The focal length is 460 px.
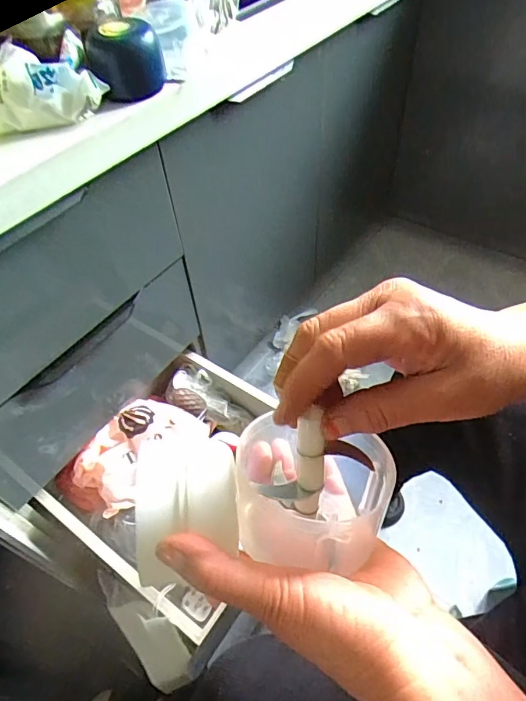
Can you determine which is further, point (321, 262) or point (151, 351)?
point (321, 262)

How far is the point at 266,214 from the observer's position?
4.145ft

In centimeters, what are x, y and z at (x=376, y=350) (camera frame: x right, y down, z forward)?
(5.2, 0.0, 21.3)

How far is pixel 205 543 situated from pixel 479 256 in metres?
1.399

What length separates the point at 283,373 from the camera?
0.240 m

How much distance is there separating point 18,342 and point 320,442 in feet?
2.746

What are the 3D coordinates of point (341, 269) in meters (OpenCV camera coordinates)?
(0.242, -0.250, 1.422)

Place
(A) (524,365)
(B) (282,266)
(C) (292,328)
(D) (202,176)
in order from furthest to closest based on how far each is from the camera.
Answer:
(B) (282,266) > (C) (292,328) > (D) (202,176) > (A) (524,365)

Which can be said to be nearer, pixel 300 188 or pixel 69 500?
pixel 69 500

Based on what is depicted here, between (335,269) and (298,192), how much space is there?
0.887 ft

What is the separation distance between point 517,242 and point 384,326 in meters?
1.375

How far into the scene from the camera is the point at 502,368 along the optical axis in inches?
8.79

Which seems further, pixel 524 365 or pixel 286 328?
pixel 286 328

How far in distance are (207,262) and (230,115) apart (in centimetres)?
44.7

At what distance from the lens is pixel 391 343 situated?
0.210 m

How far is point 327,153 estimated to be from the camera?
1.166 m

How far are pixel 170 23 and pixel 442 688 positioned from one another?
2.598ft

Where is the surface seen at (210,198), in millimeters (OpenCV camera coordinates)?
(-133, -383, 1160)

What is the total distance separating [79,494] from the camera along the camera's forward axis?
84.7 cm

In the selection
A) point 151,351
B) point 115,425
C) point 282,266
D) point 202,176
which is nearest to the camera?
point 115,425

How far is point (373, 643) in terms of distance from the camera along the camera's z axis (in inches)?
8.09

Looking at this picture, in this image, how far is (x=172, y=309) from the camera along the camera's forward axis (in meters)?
1.309

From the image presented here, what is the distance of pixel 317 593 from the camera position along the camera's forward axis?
0.217m
